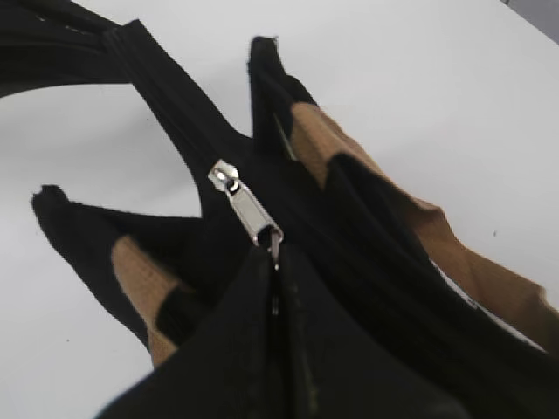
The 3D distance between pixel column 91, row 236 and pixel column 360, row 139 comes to 24.7 cm.
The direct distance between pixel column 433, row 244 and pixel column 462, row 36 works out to 21.2 cm.
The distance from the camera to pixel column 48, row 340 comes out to 31.0 cm.
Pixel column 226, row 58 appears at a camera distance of 39.8 cm.
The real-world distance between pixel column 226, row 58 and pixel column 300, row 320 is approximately 35.4 cm.
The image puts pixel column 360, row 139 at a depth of 34.2 cm.
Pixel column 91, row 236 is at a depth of 13.4 cm.
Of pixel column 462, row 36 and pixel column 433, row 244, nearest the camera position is pixel column 433, row 244.
